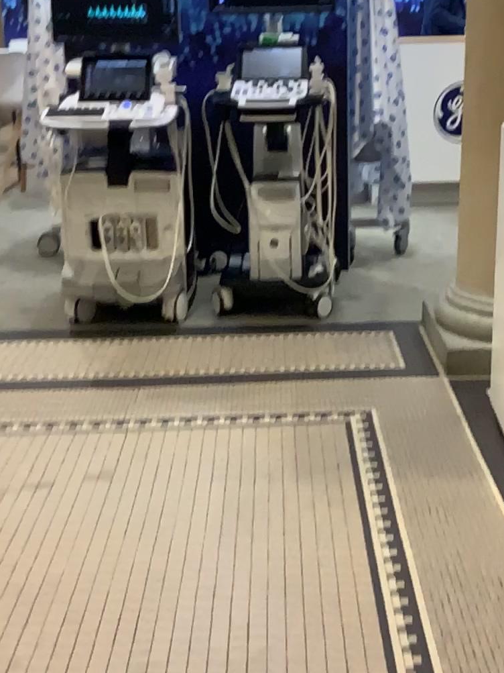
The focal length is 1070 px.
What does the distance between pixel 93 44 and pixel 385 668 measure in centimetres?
337

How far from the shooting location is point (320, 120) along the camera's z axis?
189 inches

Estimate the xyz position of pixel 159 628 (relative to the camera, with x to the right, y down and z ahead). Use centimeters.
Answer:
(-22, 68, 251)

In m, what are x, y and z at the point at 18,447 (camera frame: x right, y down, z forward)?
(-0.78, 0.37, 3.62)

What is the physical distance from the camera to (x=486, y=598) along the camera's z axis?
8.44 feet

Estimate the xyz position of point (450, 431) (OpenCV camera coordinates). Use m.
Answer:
(0.67, 0.32, 3.59)

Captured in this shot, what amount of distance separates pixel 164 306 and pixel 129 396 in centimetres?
88

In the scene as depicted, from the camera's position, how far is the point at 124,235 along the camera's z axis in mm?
4884

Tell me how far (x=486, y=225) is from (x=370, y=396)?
0.82m

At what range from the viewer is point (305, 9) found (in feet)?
16.2

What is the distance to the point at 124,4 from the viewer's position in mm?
4717

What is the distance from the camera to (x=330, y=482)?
3263 millimetres

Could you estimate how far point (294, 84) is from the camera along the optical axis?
473 cm

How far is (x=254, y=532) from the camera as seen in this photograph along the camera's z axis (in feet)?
9.74

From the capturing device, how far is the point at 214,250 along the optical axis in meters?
4.97
